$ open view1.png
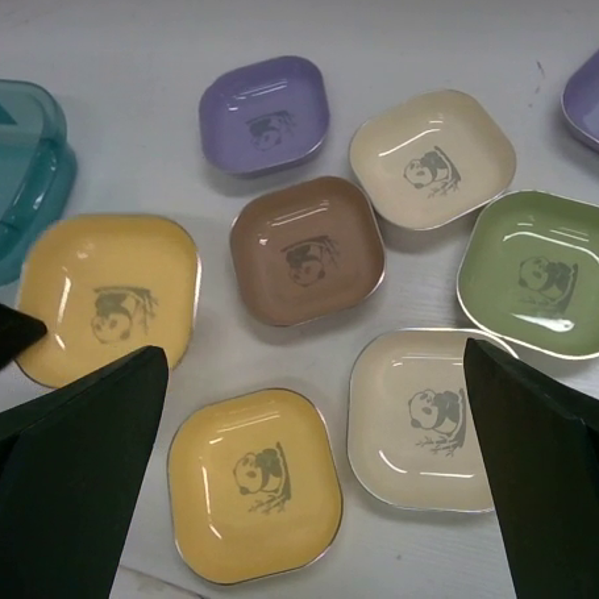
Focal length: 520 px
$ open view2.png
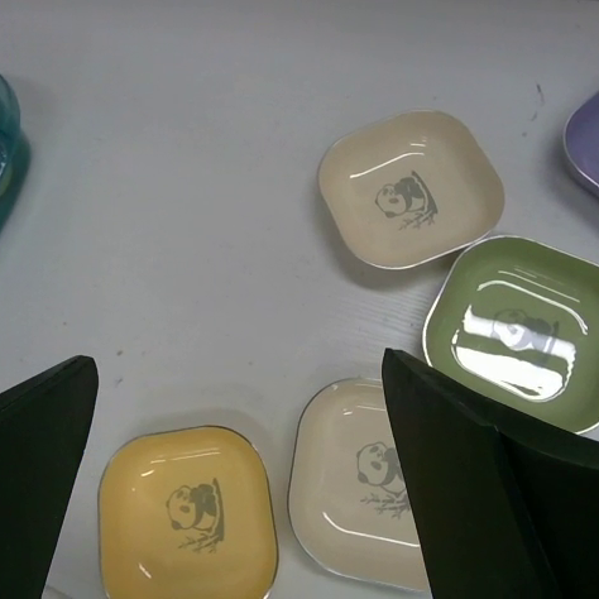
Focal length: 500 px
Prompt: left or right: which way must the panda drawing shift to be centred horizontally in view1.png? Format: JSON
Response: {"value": "left"}

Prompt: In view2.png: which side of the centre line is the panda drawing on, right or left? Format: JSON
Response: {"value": "left"}

